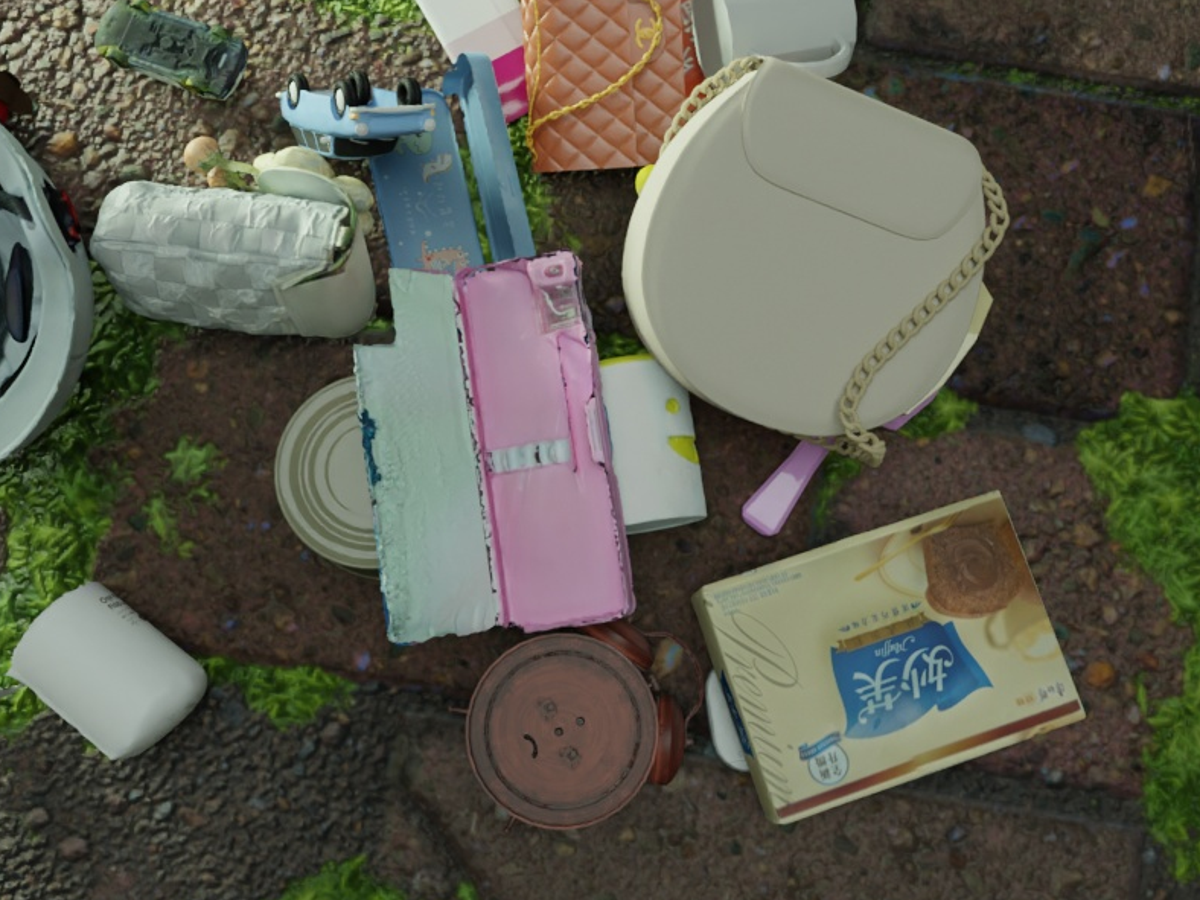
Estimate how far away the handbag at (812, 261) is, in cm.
84.9
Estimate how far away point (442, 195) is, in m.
0.924
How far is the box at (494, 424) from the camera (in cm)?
85.0
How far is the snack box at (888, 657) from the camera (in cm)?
88.4
